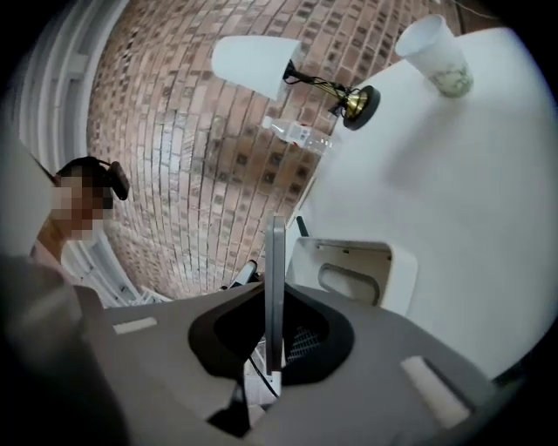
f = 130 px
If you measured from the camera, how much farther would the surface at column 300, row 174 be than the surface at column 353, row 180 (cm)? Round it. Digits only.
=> 26
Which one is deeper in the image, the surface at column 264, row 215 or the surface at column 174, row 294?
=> surface at column 174, row 294
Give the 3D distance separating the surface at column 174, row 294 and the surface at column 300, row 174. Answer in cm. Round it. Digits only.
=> 166
